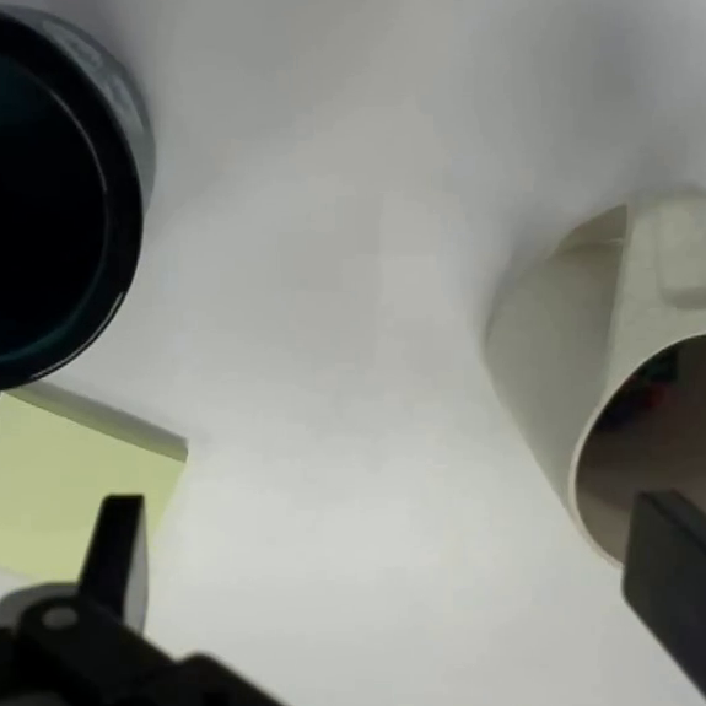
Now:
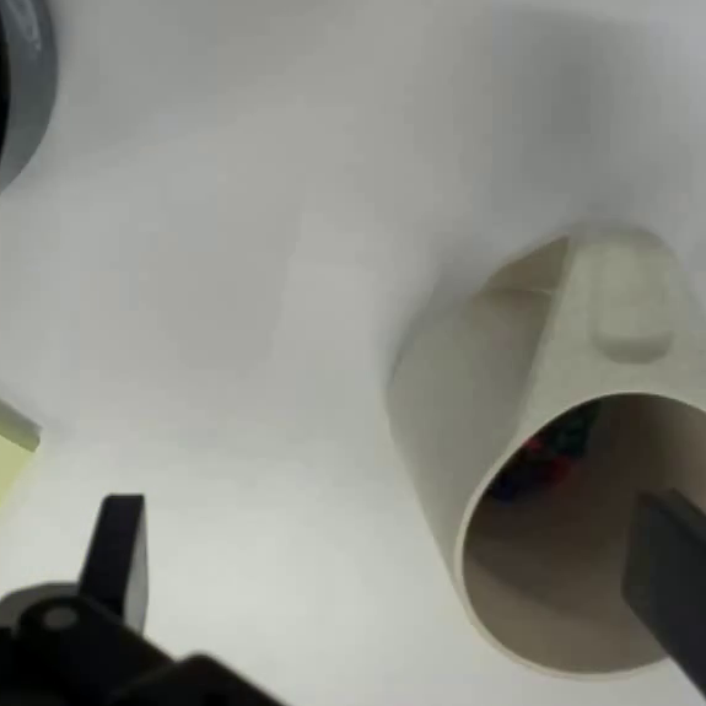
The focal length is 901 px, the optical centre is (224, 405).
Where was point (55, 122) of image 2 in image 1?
[158, 182]
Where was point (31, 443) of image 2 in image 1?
[182, 455]
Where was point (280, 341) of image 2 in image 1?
[382, 330]
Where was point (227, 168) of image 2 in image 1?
[311, 191]
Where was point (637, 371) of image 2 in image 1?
[705, 314]
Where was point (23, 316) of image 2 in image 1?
[157, 349]
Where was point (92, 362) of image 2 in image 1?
[222, 377]
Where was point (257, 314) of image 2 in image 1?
[358, 310]
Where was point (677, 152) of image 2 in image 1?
out of view
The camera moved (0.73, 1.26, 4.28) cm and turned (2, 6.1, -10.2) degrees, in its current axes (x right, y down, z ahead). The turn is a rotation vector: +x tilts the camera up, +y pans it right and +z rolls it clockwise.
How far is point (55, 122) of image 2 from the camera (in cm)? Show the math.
Match in image 1: (158, 182)
Lens distortion: small
With the camera's turn undone = (158, 182) rotated by (-2, -6.1, 10.2) degrees = (100, 196)
Parallax in y = 196 - 122 = 74 px
Pixels from centre = 196 - 405 = -209 px
Depth = (focal length * move down - pixels from centre * move ahead) / parallax = (901 * 1.26 - (-209) * 4.28) / 74 = (1135.26 - (-894.52)) / 74 = 2029.78 / 74 = 27.4 cm
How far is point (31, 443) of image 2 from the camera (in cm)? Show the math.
Match in image 1: (182, 455)
Lens distortion: small
With the camera's turn undone = (182, 455) rotated by (-2, -6.1, 10.2) degrees = (74, 470)
Parallax in x = 74 - 31 = 43 px
Pixels from centre = 74 - 224 = -150 px
Depth = (focal length * move right - pixels from centre * move ahead) / parallax = (901 * 0.73 - (-150) * 4.28) / 43 = (657.73 - (-642)) / 43 = 1299.73 / 43 = 30.2 cm
